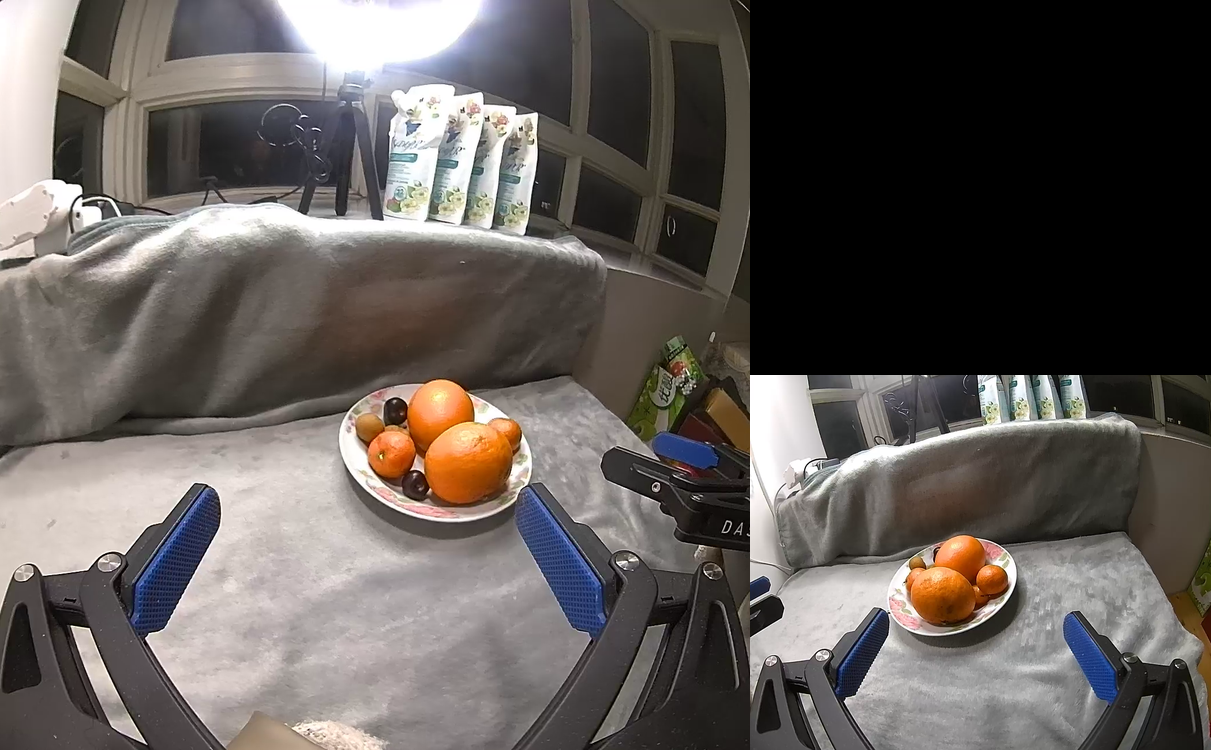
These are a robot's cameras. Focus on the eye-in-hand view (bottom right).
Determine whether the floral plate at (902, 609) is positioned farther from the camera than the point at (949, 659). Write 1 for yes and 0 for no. 1
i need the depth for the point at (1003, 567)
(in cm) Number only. 28.5
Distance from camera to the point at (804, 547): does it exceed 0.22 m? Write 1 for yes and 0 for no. 1
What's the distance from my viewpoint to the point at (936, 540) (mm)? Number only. 381
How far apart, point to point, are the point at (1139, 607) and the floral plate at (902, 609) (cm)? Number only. 30.3
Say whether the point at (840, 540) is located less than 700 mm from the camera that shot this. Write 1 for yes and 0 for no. 1
